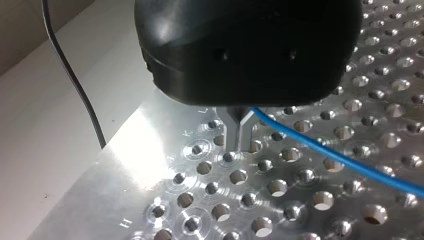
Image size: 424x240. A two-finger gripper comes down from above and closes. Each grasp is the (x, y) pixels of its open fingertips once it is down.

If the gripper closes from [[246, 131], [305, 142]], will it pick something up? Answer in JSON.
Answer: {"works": true}

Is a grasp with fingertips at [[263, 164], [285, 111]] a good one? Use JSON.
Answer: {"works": true}

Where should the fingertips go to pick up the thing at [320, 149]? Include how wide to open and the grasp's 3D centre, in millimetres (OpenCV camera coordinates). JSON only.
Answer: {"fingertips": [[252, 155], [301, 121]], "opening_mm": 33, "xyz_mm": [32, 4, 155]}

